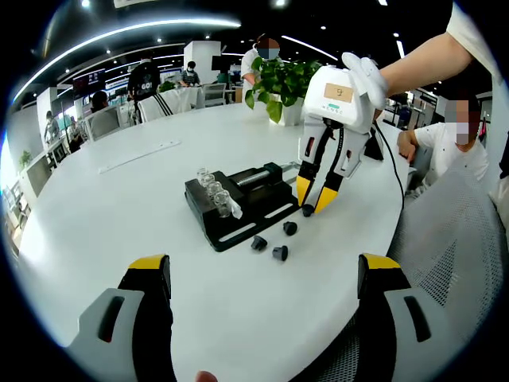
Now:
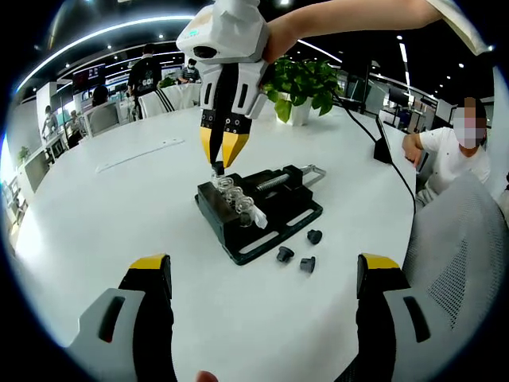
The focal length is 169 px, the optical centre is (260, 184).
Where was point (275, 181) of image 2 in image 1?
[255, 177]
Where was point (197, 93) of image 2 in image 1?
[194, 97]
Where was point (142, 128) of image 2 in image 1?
[142, 132]
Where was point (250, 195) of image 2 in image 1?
[228, 189]
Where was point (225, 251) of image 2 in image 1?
[206, 240]
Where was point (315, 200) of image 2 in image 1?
[294, 194]
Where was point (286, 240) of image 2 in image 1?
[263, 231]
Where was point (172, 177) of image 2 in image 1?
[166, 176]
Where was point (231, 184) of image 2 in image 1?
[212, 179]
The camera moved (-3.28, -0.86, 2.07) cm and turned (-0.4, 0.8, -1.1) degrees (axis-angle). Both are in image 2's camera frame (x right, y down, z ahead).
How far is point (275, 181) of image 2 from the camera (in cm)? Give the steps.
In image 1: (255, 177)
Lens distortion: small
With the camera's turn undone = (255, 177) rotated by (0.4, -0.8, 1.1) degrees = (253, 176)
Parallax in x = 253 - 275 = -22 px
Pixels from centre = 253 - 260 = -7 px
Depth = (focal length * move right - pixels from centre * move ahead) / parallax = (169 * (-3.28) - (-7) * 2.07) / (-22) = (-554.32 - (-14.49)) / (-22) = -539.83 / (-22) = 24.5 cm
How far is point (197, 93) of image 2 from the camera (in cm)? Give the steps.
In image 1: (194, 97)
Lens distortion: too large to triangulate
Depth by eye ~ 103.0 cm
